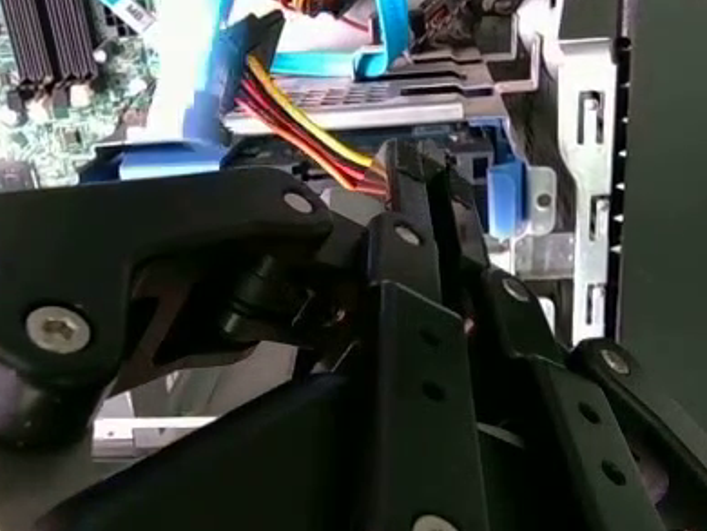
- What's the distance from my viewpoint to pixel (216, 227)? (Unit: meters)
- 0.097m
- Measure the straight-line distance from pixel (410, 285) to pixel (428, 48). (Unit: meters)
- 0.192m
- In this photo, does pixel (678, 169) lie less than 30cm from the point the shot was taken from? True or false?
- True
